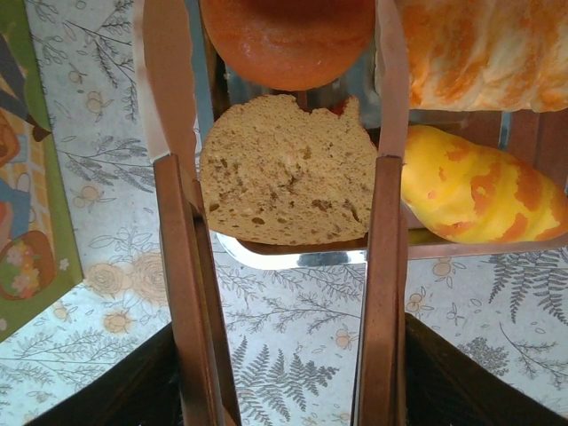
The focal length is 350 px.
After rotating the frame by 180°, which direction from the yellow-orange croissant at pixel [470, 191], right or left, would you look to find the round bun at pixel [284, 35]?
right

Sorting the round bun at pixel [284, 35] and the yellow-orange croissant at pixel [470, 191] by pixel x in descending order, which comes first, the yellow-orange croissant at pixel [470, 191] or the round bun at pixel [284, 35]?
the yellow-orange croissant

